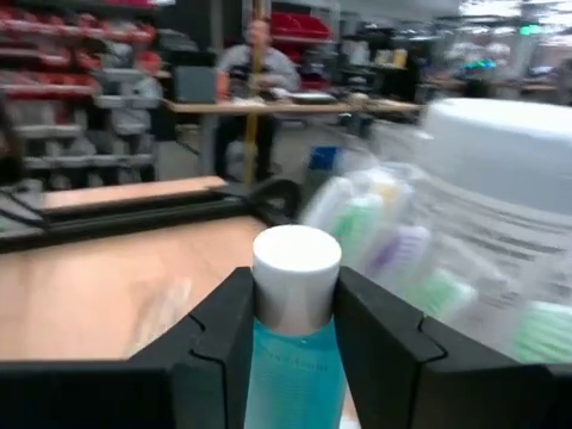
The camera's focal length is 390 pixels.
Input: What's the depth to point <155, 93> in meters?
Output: 1.949 meters.
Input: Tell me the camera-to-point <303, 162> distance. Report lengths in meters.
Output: 3.534 meters.
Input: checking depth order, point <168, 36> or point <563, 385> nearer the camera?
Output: Point <563, 385>.
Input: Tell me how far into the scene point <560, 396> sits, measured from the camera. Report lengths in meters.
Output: 0.037 meters.
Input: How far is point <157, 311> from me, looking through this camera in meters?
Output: 0.353 meters.
